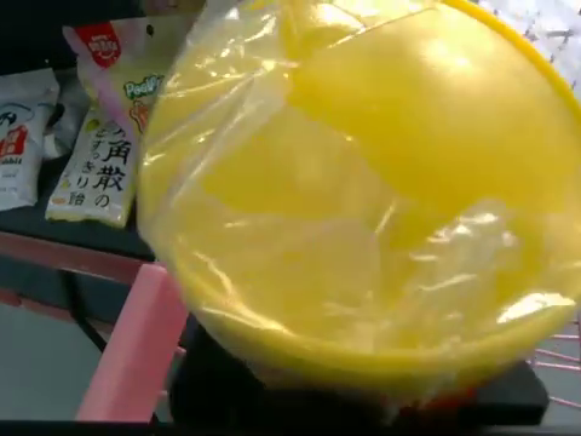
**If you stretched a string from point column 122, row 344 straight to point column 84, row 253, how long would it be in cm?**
36.7 cm

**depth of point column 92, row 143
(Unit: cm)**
51.6 cm

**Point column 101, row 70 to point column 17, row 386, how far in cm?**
97.1 cm

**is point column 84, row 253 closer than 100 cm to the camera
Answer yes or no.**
Yes

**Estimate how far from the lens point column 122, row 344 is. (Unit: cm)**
15.1 cm

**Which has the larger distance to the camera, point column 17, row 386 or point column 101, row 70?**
Point column 17, row 386

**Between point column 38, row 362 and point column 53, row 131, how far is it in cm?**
70.2 cm

